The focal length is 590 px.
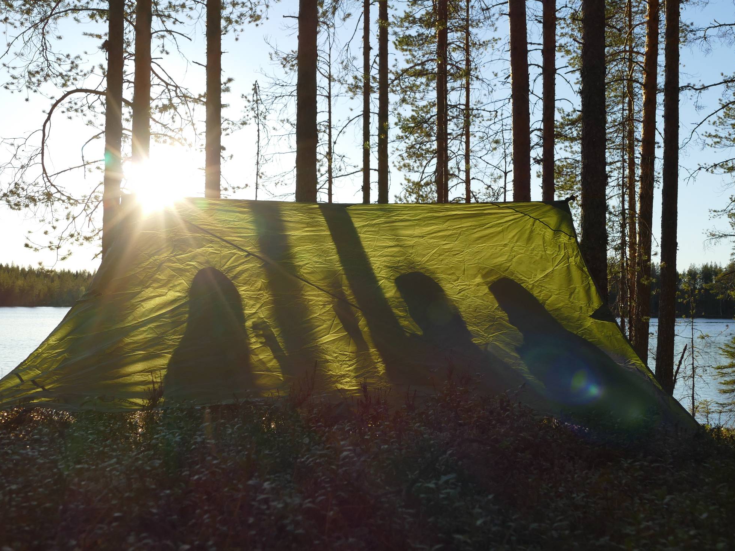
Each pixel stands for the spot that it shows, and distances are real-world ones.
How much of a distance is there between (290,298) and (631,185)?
12.8 m

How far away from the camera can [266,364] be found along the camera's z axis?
18.2 feet

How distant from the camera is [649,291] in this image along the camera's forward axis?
12703 millimetres

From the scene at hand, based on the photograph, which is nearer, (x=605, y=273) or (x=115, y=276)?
(x=115, y=276)

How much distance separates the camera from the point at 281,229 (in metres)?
6.98

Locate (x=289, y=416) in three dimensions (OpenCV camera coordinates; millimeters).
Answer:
(-655, 1184, 4920)

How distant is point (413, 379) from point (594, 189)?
3.73m

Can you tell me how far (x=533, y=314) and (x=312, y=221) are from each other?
279cm

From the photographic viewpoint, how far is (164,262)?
6.40 meters

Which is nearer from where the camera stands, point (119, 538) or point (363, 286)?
point (119, 538)

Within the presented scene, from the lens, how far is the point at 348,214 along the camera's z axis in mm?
7310

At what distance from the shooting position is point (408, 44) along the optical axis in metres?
13.1

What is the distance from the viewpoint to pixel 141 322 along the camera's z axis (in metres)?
5.86

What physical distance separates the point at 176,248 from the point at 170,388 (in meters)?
1.91

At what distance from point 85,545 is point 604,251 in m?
6.60

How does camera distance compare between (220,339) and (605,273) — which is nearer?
(220,339)

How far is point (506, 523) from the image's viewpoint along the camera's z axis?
10.9 ft

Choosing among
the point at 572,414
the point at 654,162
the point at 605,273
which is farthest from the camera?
the point at 654,162

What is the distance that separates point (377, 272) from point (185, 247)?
7.14ft

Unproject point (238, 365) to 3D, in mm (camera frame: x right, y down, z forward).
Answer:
(-1224, 854, 5544)

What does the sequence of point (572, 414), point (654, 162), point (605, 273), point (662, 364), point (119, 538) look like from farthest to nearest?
point (654, 162) → point (662, 364) → point (605, 273) → point (572, 414) → point (119, 538)

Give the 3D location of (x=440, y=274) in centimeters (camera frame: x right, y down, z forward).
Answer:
(83, -1, 665)

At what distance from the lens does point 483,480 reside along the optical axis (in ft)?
12.8
